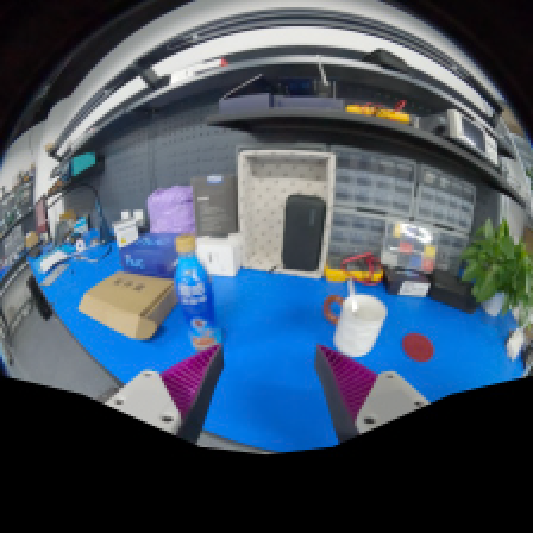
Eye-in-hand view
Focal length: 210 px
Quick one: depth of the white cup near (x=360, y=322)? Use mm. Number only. 300
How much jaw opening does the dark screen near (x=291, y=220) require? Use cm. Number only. 10.4
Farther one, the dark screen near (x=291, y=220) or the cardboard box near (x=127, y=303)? dark screen
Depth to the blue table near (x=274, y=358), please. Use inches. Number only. 13.8
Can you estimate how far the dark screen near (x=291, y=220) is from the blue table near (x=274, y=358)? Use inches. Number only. 13.8
